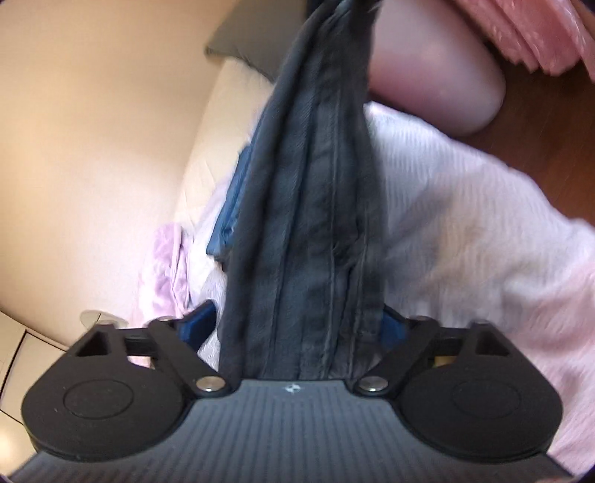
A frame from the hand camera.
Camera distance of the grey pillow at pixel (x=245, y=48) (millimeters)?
698 millimeters
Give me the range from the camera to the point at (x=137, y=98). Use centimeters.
82.2 centimeters
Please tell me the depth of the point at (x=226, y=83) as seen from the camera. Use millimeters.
754 millimeters
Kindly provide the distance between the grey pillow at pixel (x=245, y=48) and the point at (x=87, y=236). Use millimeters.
1155 millimeters
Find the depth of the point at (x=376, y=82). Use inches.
22.8 inches
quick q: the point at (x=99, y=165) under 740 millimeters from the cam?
no
